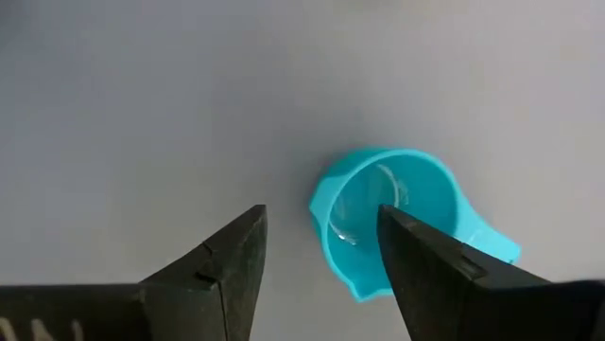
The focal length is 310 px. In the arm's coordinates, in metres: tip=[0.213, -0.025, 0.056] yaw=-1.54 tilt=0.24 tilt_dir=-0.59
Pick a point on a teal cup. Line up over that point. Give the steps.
Teal cup: at (430, 197)
Where the gripper would land: (302, 182)
Error right in the image ≈ 0.065 m
Error up in the image ≈ -0.005 m
Image right, in the arm's axes = (cos(yaw), sin(yaw)) = (cos(-1.54), sin(-1.54)) = (0.031, -1.000)
Image up, in the arm's axes = (-sin(yaw), cos(yaw)) = (1.000, 0.031)
Move = error right * image right + error up * image up = 0.065 * (0.031, -1.000) + (-0.005) * (1.000, 0.031) = (-0.003, -0.065) m
New position = tip + move = (0.213, -0.025) + (-0.003, -0.065) = (0.210, -0.090) m
Distance to move = sqrt((-0.003)^2 + (-0.065)^2) = 0.065 m
Lined up already (within 0.02 m)? 0.065 >= 0.02, so no
